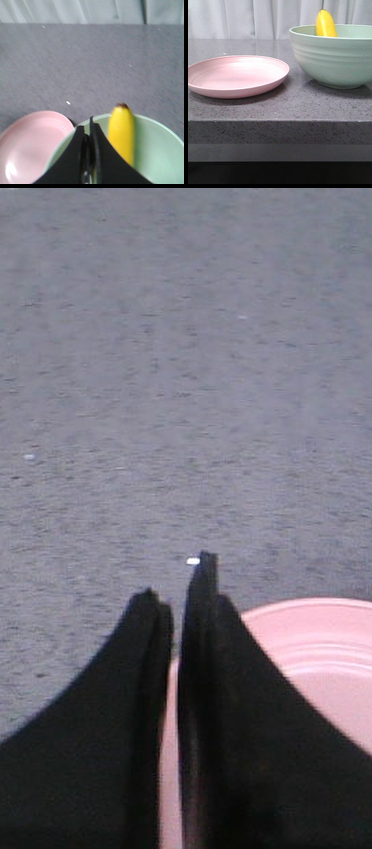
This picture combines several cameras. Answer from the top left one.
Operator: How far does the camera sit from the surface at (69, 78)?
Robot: 53.9 cm
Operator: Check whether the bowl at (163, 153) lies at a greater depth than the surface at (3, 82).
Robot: no
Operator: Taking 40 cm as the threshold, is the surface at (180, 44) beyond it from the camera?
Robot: yes
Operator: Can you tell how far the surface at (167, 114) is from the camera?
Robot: 38.8 cm
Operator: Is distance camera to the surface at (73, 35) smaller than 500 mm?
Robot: no
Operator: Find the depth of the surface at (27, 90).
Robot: 55.6 cm
